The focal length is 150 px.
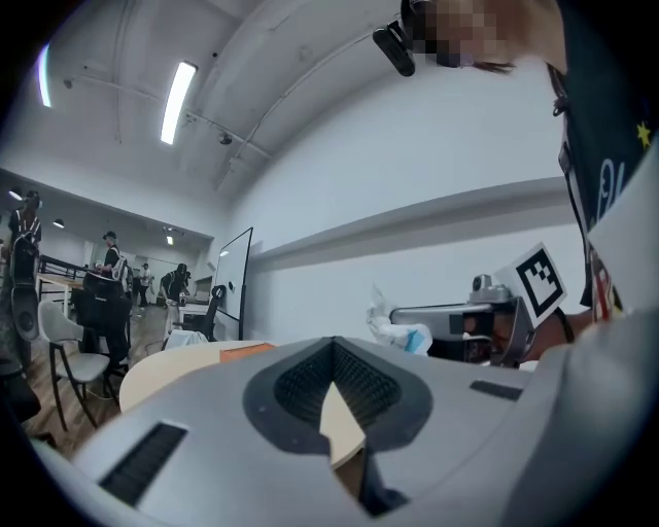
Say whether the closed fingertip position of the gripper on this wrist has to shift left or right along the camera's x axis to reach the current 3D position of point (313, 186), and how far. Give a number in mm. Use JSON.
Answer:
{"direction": "left", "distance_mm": 141}

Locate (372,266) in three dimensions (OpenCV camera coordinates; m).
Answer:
(0.248, 0.015, 0.898)

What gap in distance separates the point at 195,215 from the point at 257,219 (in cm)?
192.8

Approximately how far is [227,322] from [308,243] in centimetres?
218.6

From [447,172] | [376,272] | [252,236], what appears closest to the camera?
[447,172]

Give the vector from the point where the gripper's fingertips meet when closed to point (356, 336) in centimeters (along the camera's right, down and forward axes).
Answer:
(14.9, 37.7, 75.4)

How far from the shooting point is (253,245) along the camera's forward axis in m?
1.645

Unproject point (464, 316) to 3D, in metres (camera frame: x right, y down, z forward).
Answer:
(0.117, 0.046, 0.106)

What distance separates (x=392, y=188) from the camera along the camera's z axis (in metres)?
0.727

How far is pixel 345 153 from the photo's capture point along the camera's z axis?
1015mm

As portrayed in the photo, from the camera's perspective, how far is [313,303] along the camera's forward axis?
3.698 feet

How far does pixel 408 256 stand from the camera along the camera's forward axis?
773mm

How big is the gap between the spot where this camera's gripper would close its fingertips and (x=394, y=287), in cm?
75.9

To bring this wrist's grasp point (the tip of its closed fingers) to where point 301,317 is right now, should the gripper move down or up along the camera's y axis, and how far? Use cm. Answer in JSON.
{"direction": "down", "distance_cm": 37.4}

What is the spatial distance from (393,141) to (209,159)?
3.047m

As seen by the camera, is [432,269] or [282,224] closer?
[432,269]

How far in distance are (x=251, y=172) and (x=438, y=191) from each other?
2818 millimetres

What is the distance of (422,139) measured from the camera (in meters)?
0.655

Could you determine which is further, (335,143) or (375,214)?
(335,143)

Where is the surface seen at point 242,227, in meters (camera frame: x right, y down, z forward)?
(-1.275, -0.520, 2.057)

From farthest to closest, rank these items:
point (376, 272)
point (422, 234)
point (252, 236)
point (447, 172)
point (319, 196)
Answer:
point (252, 236), point (319, 196), point (376, 272), point (422, 234), point (447, 172)

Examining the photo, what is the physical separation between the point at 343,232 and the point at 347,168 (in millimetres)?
458

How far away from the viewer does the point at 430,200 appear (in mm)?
595

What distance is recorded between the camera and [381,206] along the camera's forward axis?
75.0cm

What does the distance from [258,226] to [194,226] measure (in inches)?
77.02

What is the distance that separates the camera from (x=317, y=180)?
1148 mm

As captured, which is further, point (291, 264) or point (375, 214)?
point (291, 264)
